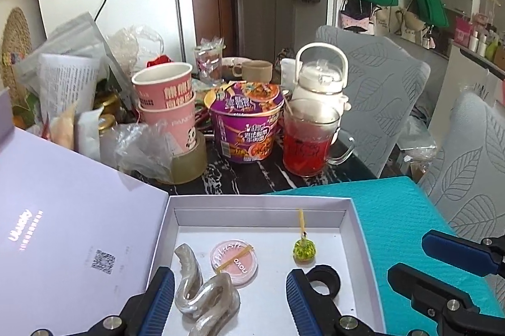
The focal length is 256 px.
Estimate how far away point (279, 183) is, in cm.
40.4
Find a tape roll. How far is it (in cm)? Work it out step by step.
Position in the image: (189, 164)
Endpoints: (171, 184), (206, 146)
Span in pixels = sqrt((206 - 171)^2 + (184 - 146)^2) = 52 px
Actual span ≈ 8.7 cm
Distance = focal length * actual span / span in pixels = 256 * 8.7 / 52 = 42.8 cm
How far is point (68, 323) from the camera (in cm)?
16.0
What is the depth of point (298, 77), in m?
0.392
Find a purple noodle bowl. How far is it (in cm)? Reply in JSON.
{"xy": [248, 120], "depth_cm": 36.8}
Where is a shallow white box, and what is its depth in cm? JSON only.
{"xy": [364, 258], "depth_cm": 23.9}
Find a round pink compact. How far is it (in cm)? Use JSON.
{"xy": [234, 262], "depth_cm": 28.3}
